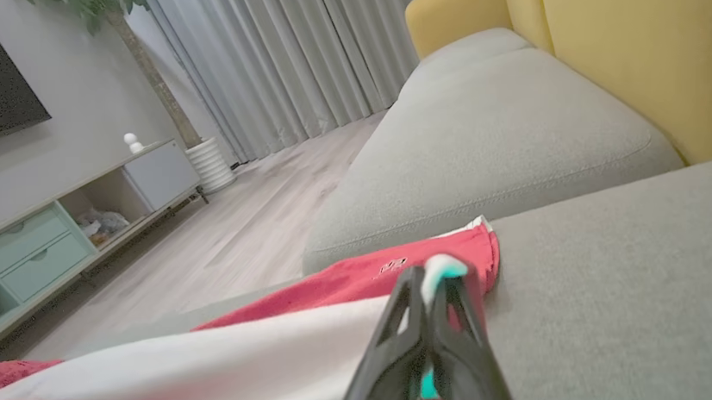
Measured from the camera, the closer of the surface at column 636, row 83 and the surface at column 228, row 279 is the surface at column 636, row 83.
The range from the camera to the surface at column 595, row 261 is 0.3 m.
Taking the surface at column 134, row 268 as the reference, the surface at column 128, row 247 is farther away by 0.6 m.
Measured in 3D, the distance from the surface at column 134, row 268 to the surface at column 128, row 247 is 0.6 m.
